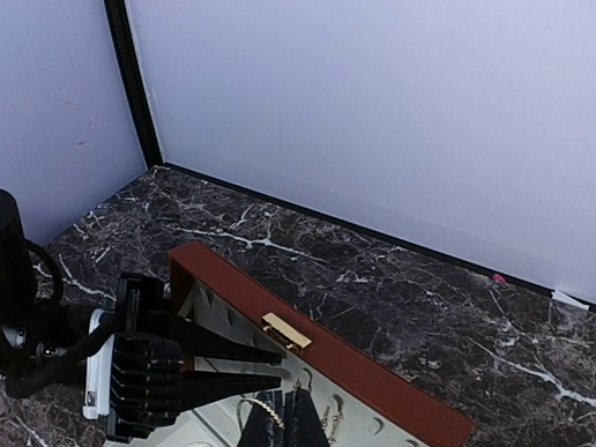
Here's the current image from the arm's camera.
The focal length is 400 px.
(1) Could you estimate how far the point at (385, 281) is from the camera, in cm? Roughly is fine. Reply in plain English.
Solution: From where the picture was taken, the point at (385, 281) is about 53 centimeters away.
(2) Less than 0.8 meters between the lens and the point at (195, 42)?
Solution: Yep.
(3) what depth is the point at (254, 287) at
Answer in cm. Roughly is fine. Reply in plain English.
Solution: In camera coordinates, the point at (254, 287) has a depth of 26 centimeters.
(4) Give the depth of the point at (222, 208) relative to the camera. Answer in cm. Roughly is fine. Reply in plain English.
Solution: Relative to the camera, the point at (222, 208) sits at a depth of 68 centimeters.
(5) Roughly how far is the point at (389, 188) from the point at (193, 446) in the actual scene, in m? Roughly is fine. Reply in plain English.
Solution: The point at (389, 188) and the point at (193, 446) are 0.43 meters apart.
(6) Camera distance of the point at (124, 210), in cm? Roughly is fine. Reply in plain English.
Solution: The point at (124, 210) has a depth from the camera of 69 centimeters.
